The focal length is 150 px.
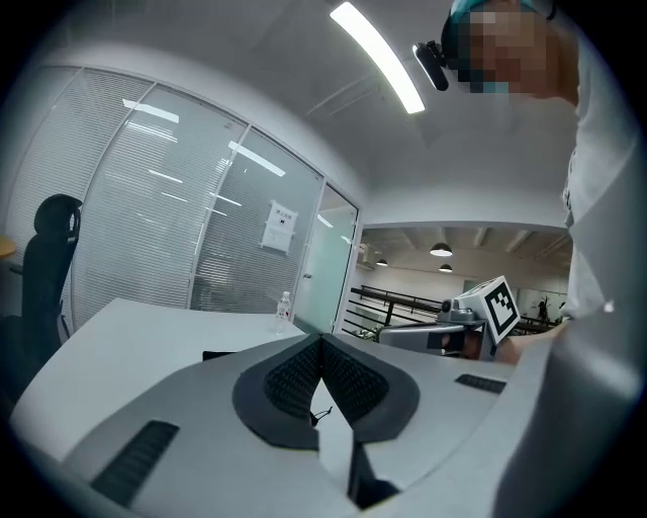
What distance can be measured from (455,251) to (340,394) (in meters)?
6.75

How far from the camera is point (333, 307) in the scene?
2.35 metres

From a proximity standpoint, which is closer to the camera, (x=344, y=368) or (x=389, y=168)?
(x=344, y=368)

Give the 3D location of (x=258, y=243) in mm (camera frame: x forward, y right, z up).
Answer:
(1393, -598, 145)

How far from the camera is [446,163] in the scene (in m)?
1.75

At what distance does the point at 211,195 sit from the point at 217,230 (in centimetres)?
29.6

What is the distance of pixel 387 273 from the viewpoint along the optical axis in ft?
18.72

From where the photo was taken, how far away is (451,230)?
382.6cm

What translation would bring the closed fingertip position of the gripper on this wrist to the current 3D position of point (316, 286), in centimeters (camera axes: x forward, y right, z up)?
(205.3, -6.4, -35.6)

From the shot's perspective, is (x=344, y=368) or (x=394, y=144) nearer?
(x=344, y=368)

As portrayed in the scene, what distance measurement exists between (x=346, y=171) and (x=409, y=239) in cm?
396.4

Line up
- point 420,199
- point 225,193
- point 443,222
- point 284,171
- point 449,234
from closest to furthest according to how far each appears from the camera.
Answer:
point 225,193
point 284,171
point 443,222
point 420,199
point 449,234

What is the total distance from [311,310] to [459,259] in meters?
5.70

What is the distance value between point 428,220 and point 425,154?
4.385ft

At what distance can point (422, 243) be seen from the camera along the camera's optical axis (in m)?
4.92

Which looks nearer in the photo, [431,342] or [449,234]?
[431,342]

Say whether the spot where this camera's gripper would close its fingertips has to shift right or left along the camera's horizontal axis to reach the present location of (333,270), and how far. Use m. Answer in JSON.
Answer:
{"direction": "right", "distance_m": 0.178}

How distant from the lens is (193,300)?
1015mm

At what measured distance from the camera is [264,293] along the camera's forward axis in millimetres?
1472

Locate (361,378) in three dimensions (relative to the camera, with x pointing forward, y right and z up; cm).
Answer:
(6.2, 2.0, -5.9)

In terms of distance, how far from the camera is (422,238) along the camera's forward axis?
4.63m

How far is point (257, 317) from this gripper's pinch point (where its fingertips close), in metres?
0.93

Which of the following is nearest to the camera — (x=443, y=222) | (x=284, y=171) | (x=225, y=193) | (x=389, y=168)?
(x=225, y=193)

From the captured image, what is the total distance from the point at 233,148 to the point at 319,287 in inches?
77.58

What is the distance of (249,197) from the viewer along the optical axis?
4.215 feet

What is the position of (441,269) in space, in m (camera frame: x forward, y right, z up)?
(4.611, 4.298, -0.401)

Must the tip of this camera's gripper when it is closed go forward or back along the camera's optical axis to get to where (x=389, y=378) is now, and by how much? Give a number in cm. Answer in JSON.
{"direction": "back", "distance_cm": 6.1}
